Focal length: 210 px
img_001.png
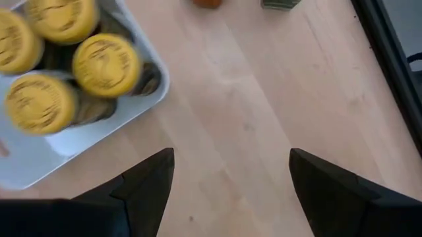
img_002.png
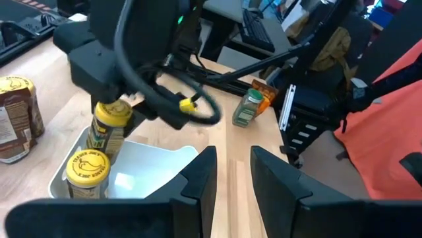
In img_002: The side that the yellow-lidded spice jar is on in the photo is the left.
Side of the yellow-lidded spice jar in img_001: left.
